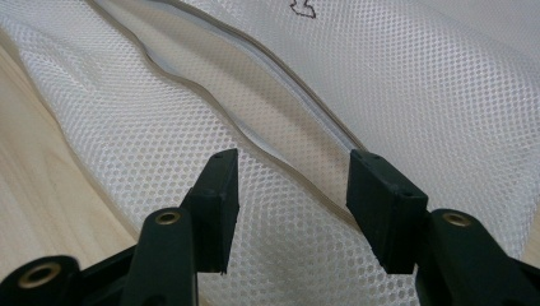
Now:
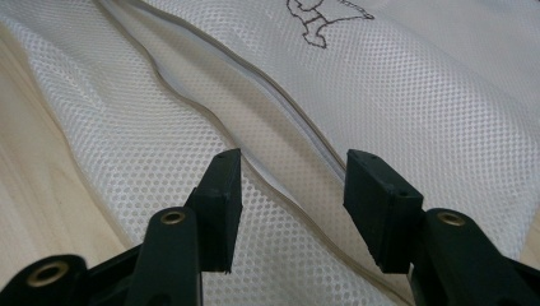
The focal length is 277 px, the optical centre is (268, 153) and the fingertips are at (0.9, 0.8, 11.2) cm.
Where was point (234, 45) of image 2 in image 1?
[218, 14]
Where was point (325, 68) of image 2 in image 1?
[316, 37]
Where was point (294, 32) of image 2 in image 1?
[281, 3]
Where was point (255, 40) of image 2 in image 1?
[239, 9]
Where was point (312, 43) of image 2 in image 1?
[301, 14]
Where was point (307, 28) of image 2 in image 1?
[295, 0]
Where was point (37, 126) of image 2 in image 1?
[29, 113]
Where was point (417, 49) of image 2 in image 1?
[410, 11]
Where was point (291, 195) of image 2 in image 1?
[294, 166]
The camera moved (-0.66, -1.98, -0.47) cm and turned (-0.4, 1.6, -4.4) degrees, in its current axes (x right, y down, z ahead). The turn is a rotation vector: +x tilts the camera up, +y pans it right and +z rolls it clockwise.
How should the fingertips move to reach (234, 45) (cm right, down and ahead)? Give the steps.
In image 1: (218, 14)
Lens distortion: small
Corrected for the turn = (218, 14) rotated by (0.4, -1.6, 4.4) degrees = (221, 7)
Disparity in y = 7 - 45 = -38 px
Pixels from centre = 7 - 153 = -146 px
Depth = (focal length * move down - pixels from centre * move ahead) / disparity = (277 * (-1.98) - (-146) * (-0.47)) / (-38) = (-548.46 - 68.62) / (-38) = -617.08 / (-38) = 16.2 cm
Right of the camera = (x - centre x) * depth / focal length = (234 - 268) * 16.2 / 277 = -2.0 cm
Down from the camera = (y - centre y) * depth / focal length = (45 - 153) * 16.2 / 277 = -6.3 cm
From the fingertips = (right, down, depth) - fingertips = (-2.0, -6.3, 16.2) - (0.9, 0.8, 11.2) = (-2.9, -7.1, 5.0) cm
Between the fingers? no
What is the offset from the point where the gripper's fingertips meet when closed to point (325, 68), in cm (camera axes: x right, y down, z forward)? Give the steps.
In image 1: (316, 37)
Lens distortion: small
Corrected for the turn = (316, 37) rotated by (0.4, -1.6, 4.4) degrees = (317, 39)
Disparity in y = 39 - 68 = -29 px
Pixels from centre = 39 - 153 = -114 px
Depth = (focal length * move down - pixels from centre * move ahead) / disparity = (277 * (-1.98) - (-114) * (-0.47)) / (-29) = (-548.46 - 53.58) / (-29) = -602.04 / (-29) = 20.8 cm
Right of the camera = (x - centre x) * depth / focal length = (325 - 268) * 20.8 / 277 = 4.3 cm
Down from the camera = (y - centre y) * depth / focal length = (68 - 153) * 20.8 / 277 = -6.4 cm
From the fingertips = (right, down, depth) - fingertips = (4.3, -6.4, 20.8) - (0.9, 0.8, 11.2) = (3.4, -7.2, 9.6) cm
Between the fingers? no
